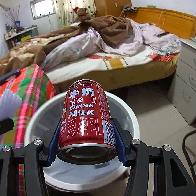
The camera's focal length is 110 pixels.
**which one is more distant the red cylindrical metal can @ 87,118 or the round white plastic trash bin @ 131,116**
That would be the round white plastic trash bin.

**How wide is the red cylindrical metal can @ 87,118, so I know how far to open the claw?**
Approximately 4.5 cm.

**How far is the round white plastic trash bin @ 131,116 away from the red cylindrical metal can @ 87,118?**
The distance is about 15.7 cm.

